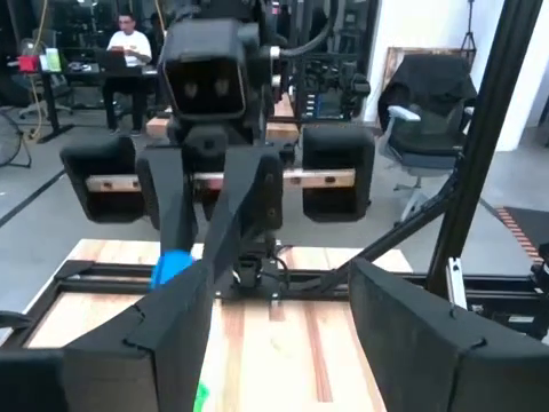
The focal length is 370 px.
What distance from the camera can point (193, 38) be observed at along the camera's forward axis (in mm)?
199

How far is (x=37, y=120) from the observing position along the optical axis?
437.6 centimetres

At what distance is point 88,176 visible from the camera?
229 millimetres

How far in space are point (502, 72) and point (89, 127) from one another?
15.354 feet

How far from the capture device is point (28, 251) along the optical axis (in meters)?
2.185

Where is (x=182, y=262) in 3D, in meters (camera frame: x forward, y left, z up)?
(0.156, 0.040, -0.024)

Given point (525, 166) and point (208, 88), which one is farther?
point (525, 166)

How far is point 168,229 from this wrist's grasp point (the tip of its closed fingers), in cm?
8.5

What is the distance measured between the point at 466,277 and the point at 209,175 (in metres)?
0.718

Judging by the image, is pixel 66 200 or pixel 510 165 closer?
pixel 66 200

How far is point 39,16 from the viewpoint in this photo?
437.0cm

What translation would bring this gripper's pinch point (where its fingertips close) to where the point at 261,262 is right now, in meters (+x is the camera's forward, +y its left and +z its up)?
(0.599, 0.029, -0.088)

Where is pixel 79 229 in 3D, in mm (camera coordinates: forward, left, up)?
(2451, 1342, -161)

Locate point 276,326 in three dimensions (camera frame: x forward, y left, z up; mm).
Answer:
(648, -2, -211)

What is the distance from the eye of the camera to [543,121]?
184.62 inches

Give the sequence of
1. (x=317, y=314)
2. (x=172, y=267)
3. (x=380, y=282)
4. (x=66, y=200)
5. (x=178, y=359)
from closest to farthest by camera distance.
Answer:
(x=178, y=359), (x=380, y=282), (x=172, y=267), (x=317, y=314), (x=66, y=200)

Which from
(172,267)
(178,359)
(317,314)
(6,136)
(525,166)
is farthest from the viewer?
(525,166)

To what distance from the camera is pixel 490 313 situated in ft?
2.431

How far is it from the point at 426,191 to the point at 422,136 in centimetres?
94.4

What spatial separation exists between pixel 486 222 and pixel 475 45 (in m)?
2.794

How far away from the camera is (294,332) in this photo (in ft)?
2.099

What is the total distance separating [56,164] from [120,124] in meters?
1.060

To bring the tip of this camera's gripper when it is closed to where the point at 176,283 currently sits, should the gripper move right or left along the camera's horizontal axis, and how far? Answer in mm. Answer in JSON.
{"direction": "left", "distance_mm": 25}

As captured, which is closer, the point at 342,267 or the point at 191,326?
the point at 191,326

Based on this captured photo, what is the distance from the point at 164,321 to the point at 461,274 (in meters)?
0.713

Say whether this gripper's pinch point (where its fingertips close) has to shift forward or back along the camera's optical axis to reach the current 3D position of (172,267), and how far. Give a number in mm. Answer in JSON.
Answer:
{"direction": "forward", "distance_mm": 43}

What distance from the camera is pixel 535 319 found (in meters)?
0.745
